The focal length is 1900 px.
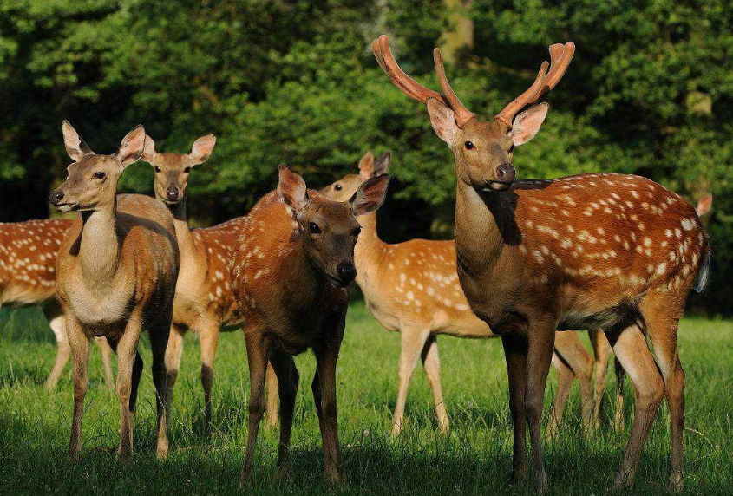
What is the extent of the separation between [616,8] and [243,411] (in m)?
23.1

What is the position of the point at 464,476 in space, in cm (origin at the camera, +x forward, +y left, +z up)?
(981, -51, -118)

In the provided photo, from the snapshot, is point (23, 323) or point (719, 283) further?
point (719, 283)

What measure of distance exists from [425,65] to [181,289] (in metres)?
27.3

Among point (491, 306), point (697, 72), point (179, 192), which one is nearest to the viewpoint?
point (491, 306)

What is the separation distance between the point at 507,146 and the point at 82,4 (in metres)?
33.0

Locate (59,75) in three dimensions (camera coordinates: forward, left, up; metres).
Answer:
(42.53, 6.88, 3.86)

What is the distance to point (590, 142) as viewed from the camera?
3875 cm

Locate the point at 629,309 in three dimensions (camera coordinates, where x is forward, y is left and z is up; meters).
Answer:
(10.91, -1.51, -0.35)

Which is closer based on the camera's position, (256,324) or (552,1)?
(256,324)

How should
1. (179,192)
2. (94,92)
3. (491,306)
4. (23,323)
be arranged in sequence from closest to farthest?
(491,306), (179,192), (23,323), (94,92)

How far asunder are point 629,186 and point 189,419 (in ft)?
11.5

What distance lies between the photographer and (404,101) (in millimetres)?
37687

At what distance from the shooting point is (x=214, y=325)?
612 inches

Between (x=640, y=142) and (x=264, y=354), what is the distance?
2817 cm

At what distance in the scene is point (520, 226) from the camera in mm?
10211

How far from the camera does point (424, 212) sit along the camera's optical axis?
47.8 m

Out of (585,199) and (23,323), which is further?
(23,323)

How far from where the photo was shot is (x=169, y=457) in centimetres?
1059

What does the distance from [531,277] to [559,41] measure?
27.4 m

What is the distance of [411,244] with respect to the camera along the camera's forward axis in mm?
17891

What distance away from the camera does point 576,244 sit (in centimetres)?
1041

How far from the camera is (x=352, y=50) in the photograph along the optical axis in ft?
142
